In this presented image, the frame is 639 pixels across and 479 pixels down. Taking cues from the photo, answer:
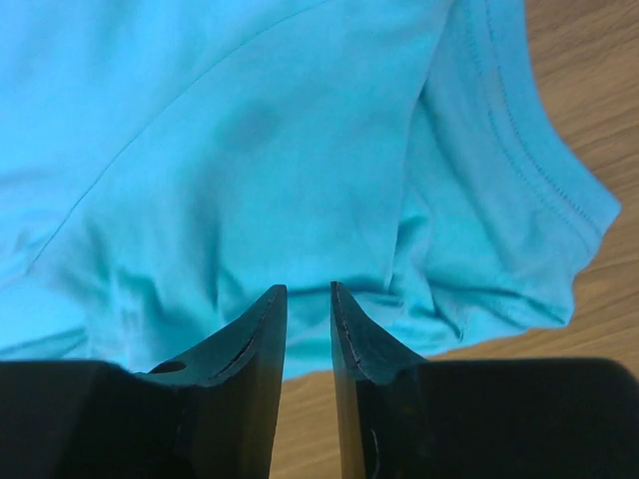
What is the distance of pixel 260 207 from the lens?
0.185 m

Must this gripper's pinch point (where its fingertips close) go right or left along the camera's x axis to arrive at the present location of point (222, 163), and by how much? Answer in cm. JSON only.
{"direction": "left", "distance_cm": 3.9}

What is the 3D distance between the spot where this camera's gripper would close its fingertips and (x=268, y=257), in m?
0.053

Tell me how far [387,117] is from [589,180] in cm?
9.8

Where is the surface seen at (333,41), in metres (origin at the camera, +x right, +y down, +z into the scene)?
(0.005, -0.079, 0.154)

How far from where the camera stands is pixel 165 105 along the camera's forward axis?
0.168 metres

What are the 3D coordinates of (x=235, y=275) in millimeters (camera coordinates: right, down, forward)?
(-44, 17, 202)

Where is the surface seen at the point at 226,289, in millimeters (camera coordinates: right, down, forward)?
(-50, 25, 206)

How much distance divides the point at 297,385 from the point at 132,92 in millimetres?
187

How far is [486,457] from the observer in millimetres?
29

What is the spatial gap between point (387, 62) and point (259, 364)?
0.125 meters

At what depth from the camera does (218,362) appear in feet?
0.253

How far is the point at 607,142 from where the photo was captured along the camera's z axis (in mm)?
176

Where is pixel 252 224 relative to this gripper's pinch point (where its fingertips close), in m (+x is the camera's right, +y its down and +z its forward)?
(-0.028, -0.028, 0.040)

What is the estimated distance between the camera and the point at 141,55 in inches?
6.16

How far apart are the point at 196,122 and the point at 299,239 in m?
0.070

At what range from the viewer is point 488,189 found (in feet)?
0.592

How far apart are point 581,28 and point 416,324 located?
0.146 metres

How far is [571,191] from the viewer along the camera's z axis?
17.9cm

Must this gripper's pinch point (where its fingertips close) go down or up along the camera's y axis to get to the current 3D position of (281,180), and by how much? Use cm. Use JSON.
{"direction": "up", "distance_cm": 4.7}

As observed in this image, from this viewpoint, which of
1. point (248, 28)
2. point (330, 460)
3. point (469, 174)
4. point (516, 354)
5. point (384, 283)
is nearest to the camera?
point (248, 28)

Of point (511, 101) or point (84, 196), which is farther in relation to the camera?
point (84, 196)

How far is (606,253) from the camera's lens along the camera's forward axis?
203 millimetres

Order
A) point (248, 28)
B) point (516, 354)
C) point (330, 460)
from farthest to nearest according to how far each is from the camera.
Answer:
1. point (330, 460)
2. point (516, 354)
3. point (248, 28)

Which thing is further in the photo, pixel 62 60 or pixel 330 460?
pixel 330 460

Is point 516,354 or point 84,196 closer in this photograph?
point 84,196

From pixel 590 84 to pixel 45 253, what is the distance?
26.6cm
